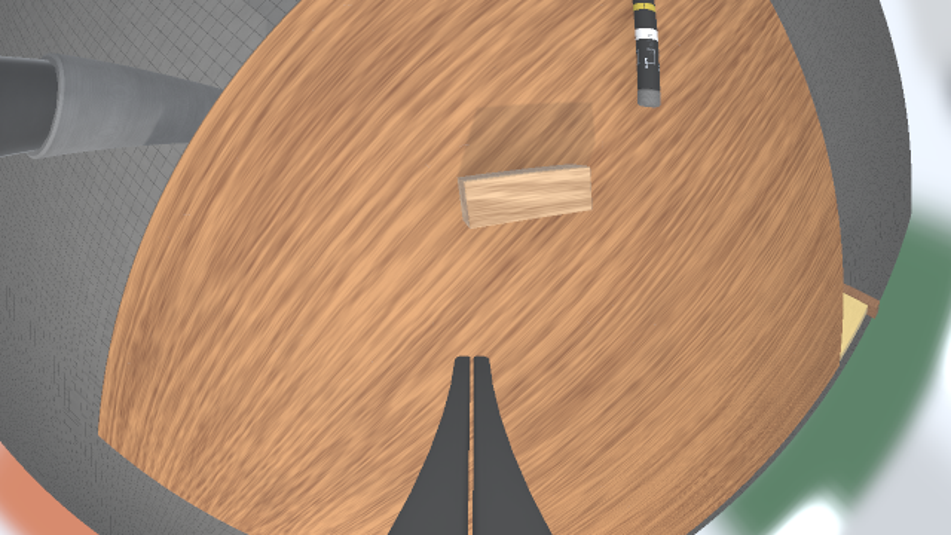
<question>left/right + up/down from the tool axis to pixel column 614, row 388
(Unit: mm) Just the number. Use signs: + is right and down.</question>
<answer>(+134, +150)</answer>
<question>Give the vertical distance between the gripper's pointing direction and the block at column 525, row 193 in the hand-mounted camera view. (Unit: mm) Just the number. Use signs: + is down.</question>
<answer>-36</answer>
<question>Tell me the sideways distance I'd have to cover to line up with the marker at column 647, row 52. (Unit: mm) Just the number. Use signs: + is right.</question>
<answer>+120</answer>
<question>hmm, pixel column 575, row 262... left of my hand or right?</question>
<answer>right</answer>
<question>Looking down the gripper's axis, how far ahead of the tips is the block at column 525, row 193? (Unit: mm) Just the number.</question>
<answer>104</answer>
<question>Does pixel column 779, row 247 lie closer than 200mm to the tips of the claw? (yes/no)</question>
<answer>no</answer>
